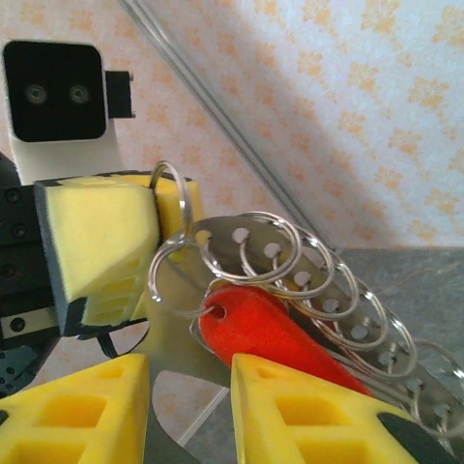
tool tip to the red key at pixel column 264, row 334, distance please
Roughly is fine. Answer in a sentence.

The fingertips are 2 centimeters from the red key at pixel column 264, row 334.

